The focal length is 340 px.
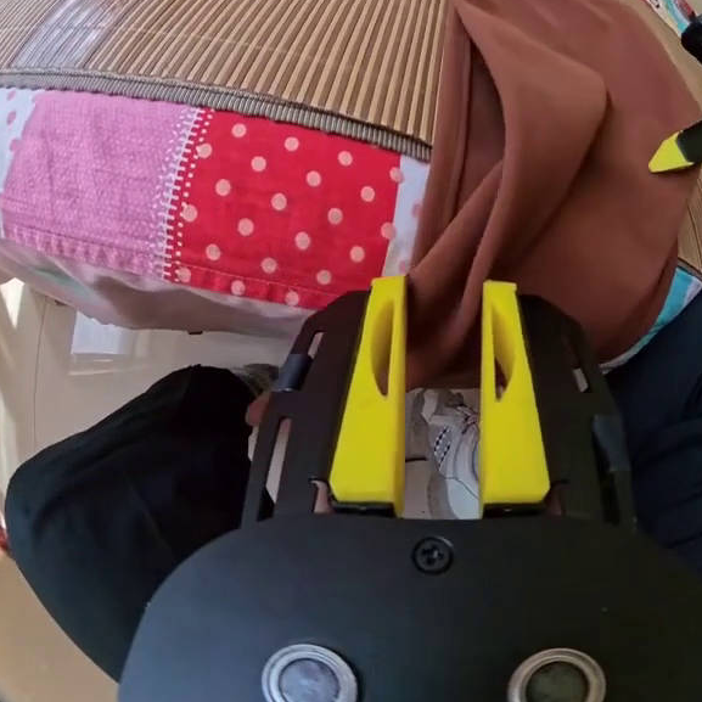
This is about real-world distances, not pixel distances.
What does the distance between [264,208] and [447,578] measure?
0.636ft

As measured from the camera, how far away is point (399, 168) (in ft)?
0.645

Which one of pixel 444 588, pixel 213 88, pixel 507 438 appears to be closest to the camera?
pixel 444 588

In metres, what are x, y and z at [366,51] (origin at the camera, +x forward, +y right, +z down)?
(0.191, -0.004, -0.214)

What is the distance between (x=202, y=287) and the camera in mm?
206

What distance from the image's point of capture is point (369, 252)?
0.670 ft

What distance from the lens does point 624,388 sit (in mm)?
357

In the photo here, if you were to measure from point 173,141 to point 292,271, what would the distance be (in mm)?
110

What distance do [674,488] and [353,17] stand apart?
585mm

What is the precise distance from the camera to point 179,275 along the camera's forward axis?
0.198 m

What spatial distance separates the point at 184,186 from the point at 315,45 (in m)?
0.138

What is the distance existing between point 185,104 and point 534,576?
10.40 inches

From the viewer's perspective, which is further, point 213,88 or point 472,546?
point 213,88

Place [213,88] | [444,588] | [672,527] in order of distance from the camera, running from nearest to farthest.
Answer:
[444,588], [213,88], [672,527]

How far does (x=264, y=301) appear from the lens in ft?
0.710

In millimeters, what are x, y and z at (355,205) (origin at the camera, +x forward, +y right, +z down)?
(195, 0, -86)

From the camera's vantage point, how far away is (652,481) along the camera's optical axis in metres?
0.299

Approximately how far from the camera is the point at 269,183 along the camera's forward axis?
0.186 metres

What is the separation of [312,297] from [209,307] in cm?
8.1

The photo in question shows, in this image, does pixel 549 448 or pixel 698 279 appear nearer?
pixel 549 448

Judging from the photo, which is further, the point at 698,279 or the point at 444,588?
the point at 698,279

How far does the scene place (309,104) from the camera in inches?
7.23

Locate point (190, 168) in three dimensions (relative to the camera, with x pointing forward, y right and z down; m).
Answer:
(0.176, -0.101, -0.099)
